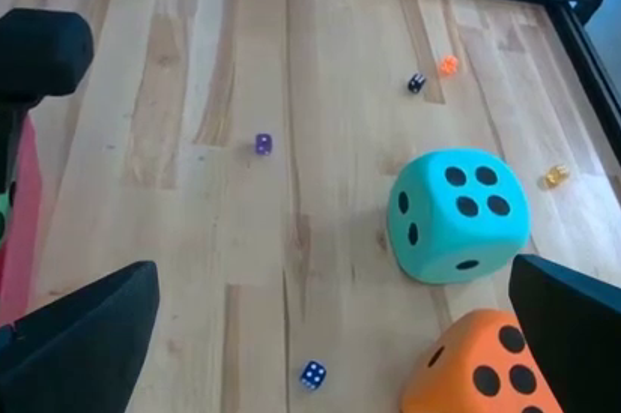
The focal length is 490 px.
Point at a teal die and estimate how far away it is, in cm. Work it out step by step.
Location: (457, 198)
Edge pixels: (389, 222), (528, 208)
Size in pixels = √((528 - 389)² + (222 - 208)²) = 140 px
True size ≈ 10.3 cm
Distance = focal length × true size / size in pixels = 490 × 10.3 / 140 = 36.0 cm
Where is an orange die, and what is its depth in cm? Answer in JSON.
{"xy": [480, 409], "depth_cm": 26.8}
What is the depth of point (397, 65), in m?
0.53
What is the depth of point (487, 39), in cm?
58.3
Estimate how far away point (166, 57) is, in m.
0.47
